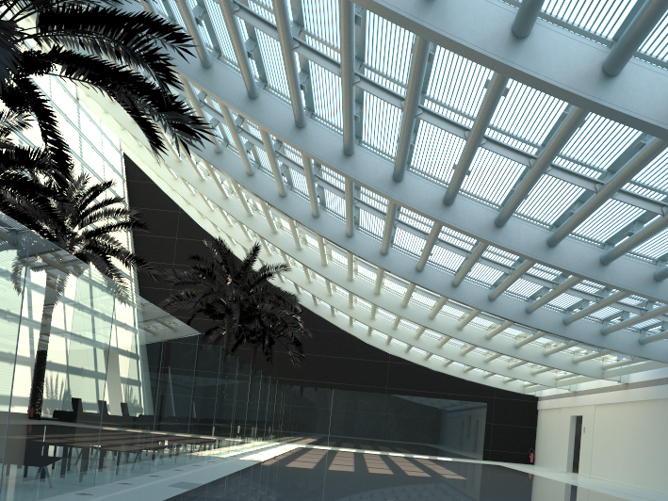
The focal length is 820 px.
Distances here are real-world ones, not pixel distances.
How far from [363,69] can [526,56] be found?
395 cm

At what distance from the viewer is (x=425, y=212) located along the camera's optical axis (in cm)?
1427

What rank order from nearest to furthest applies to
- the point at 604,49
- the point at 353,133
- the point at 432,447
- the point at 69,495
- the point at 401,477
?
1. the point at 604,49
2. the point at 69,495
3. the point at 353,133
4. the point at 401,477
5. the point at 432,447

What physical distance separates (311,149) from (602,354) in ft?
40.4

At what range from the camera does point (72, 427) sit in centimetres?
939

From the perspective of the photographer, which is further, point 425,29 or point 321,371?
point 321,371

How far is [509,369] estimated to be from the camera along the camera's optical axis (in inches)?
1246

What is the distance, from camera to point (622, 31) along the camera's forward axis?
821 centimetres

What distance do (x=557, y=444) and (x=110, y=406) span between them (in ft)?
87.1

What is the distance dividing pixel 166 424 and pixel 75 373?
4875mm

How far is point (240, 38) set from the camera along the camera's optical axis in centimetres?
1265

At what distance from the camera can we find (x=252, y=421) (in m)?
26.1

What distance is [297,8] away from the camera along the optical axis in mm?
11385

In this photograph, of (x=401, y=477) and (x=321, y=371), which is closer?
(x=401, y=477)

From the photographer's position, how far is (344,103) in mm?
12300

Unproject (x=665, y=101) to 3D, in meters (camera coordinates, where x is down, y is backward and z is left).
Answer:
(-1.44, -8.17, -3.23)

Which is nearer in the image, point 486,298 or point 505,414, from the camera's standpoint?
point 486,298

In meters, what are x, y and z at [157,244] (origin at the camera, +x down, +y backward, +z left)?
(-0.22, -39.83, 8.33)

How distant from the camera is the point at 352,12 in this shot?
9.76 meters

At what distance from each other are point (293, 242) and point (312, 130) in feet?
40.2

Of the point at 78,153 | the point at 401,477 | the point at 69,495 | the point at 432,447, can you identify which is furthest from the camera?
the point at 432,447

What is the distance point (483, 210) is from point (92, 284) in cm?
703

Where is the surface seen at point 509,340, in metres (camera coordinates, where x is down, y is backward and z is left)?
(2.85, -25.86, -5.58)
